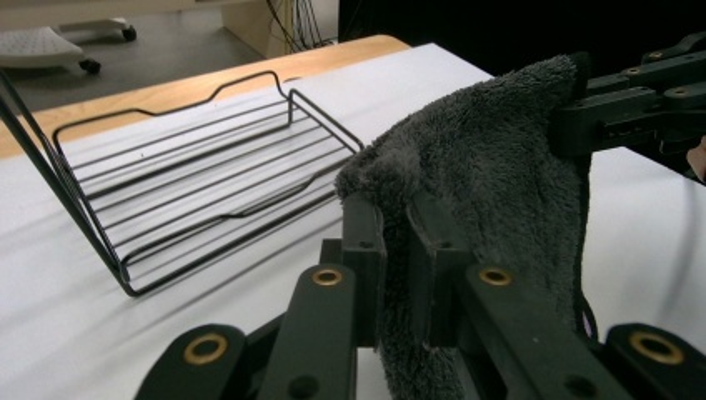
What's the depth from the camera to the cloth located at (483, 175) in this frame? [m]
0.134 meters.

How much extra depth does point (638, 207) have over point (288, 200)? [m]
0.051 meters.

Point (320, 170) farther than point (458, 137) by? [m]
0.227 meters.

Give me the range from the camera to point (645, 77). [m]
0.169 meters.

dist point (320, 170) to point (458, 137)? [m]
0.236 meters.

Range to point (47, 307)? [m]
0.222 meters.

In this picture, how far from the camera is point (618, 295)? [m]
0.285 meters.

